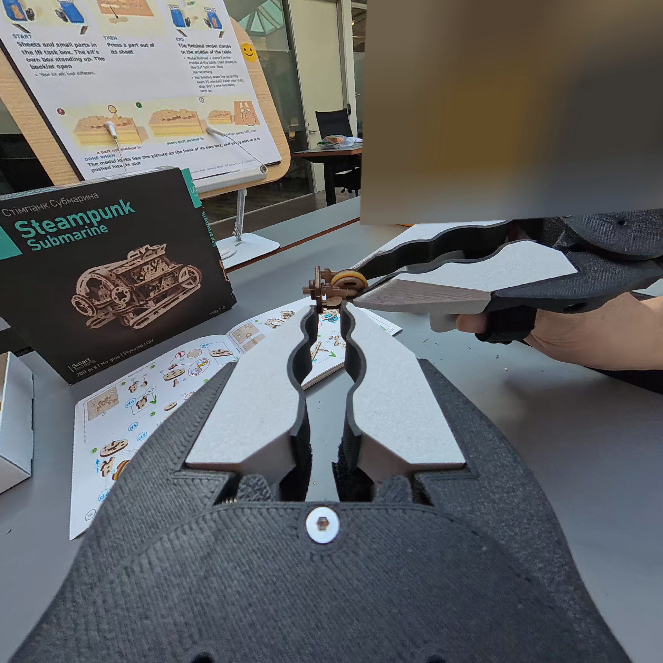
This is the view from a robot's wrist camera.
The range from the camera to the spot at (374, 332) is 11.0 centimetres.
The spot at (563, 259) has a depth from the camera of 13.2 centimetres.
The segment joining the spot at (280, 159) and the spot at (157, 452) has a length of 53.5 centimetres.
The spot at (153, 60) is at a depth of 37.7 centimetres.
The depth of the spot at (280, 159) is 48.6 centimetres.
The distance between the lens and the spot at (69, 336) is 27.7 centimetres.
